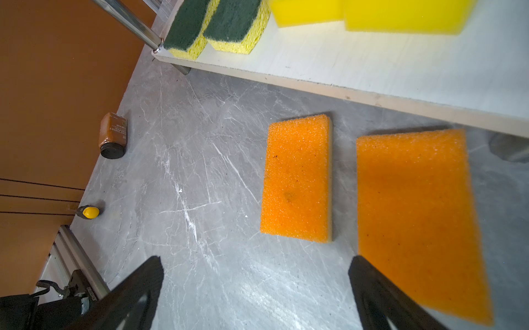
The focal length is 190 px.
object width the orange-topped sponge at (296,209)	7 centimeters
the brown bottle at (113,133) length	11 centimeters
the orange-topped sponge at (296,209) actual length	11 centimeters
